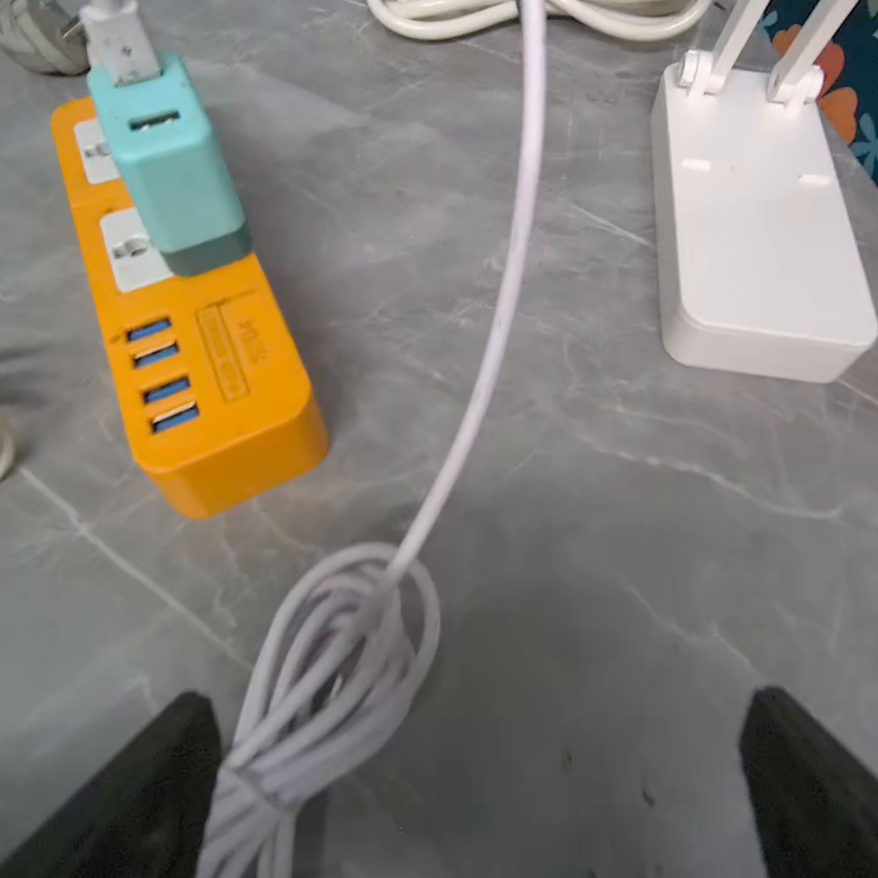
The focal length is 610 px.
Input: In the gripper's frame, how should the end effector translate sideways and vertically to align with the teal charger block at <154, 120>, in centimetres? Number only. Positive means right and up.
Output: -8.2, 7.3
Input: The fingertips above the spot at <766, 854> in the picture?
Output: yes
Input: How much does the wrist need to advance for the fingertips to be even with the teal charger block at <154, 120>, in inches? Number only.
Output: 4.2
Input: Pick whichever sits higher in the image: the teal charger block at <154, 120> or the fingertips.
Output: the teal charger block at <154, 120>
